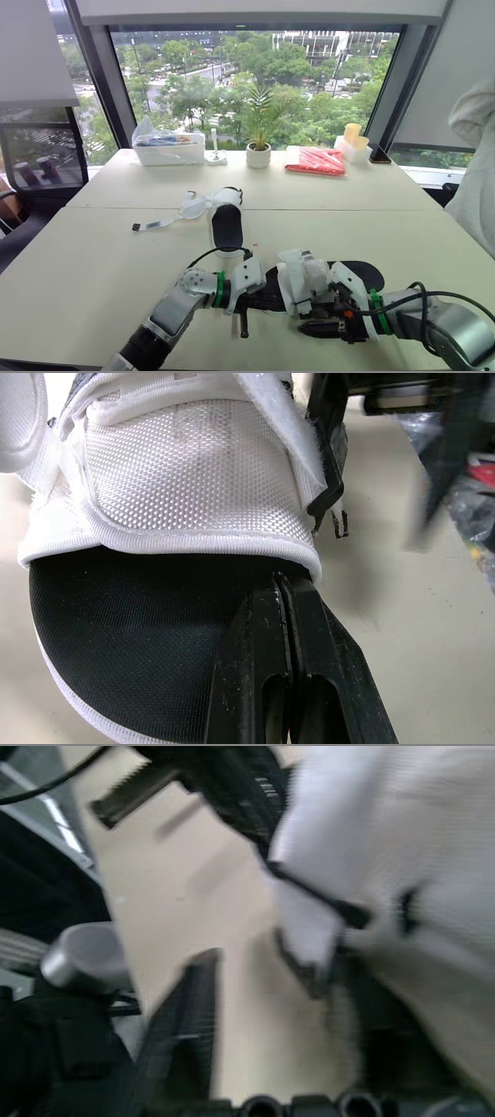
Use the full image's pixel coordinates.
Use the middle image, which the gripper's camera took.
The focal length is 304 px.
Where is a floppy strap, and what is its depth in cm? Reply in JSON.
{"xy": [193, 473], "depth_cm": 8.7}
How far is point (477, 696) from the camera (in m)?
0.10
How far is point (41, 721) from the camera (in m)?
0.09
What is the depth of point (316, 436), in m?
0.11
